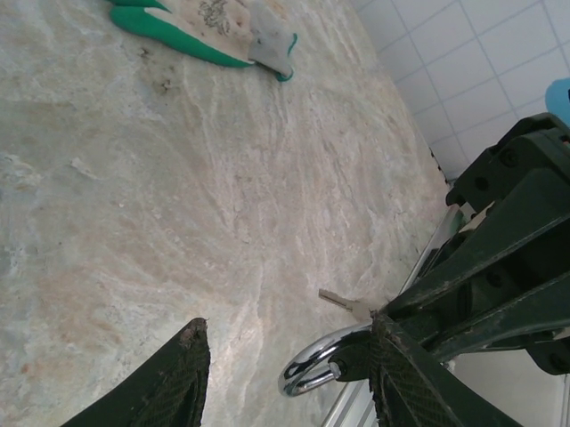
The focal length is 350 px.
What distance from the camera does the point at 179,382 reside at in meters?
0.071

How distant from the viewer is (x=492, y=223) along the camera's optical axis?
4.68 inches

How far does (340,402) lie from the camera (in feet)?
1.207

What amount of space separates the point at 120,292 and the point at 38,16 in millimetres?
222

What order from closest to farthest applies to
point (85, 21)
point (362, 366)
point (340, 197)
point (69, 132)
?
point (362, 366), point (69, 132), point (85, 21), point (340, 197)

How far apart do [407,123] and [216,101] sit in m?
0.359

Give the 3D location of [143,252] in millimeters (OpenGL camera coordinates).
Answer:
(-112, -30, -278)

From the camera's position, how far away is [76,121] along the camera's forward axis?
10.52 inches

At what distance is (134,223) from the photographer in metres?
0.279

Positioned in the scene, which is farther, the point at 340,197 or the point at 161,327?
the point at 340,197

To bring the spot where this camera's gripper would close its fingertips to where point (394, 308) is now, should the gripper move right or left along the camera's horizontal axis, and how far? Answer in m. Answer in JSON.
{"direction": "right", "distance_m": 0.034}

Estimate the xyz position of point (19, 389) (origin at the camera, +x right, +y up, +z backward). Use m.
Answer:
(-0.165, -0.108, -0.215)

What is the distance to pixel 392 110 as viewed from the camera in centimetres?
56.1

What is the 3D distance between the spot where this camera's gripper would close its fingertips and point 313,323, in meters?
0.287

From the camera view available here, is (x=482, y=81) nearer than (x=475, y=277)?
No

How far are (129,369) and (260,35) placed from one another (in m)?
0.347

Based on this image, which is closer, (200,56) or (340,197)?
(200,56)

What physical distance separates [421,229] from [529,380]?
0.399 m

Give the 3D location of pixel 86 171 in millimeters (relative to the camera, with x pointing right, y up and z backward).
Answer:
(-151, 34, -265)

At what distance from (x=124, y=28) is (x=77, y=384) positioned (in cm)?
28.7

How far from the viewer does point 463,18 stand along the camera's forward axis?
54.5 centimetres

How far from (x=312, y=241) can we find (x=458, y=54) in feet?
1.421

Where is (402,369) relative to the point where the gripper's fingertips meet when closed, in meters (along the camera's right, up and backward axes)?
(0.022, 0.002, 0.026)

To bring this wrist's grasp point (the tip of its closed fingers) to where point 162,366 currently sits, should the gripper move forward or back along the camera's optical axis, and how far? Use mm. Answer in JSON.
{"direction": "back", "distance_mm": 28}

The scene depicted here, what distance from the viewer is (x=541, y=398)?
0.671 meters

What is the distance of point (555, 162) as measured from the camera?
4.95 inches

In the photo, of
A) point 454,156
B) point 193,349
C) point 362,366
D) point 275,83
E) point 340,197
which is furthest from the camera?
point 454,156
